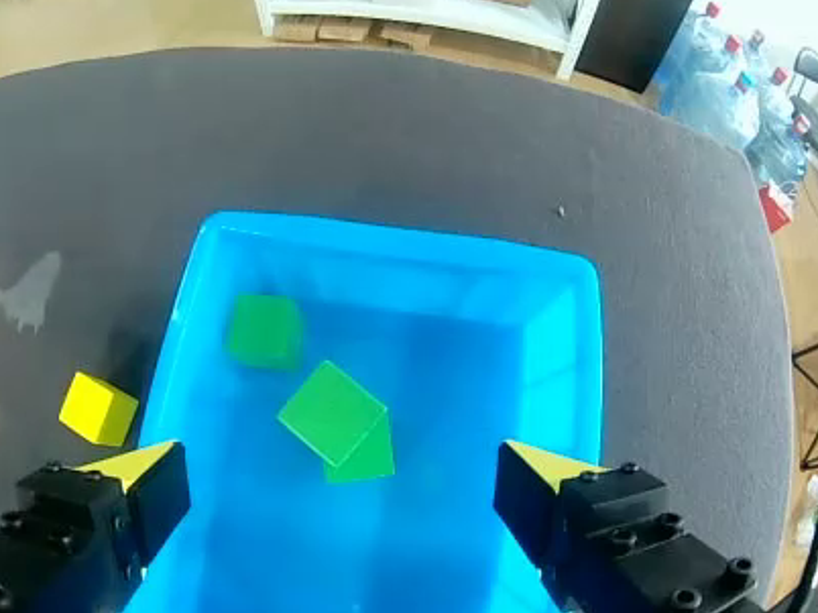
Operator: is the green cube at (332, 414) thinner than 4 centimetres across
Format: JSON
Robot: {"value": true}
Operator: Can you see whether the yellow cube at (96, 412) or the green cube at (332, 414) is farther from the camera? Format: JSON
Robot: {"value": "yellow cube"}
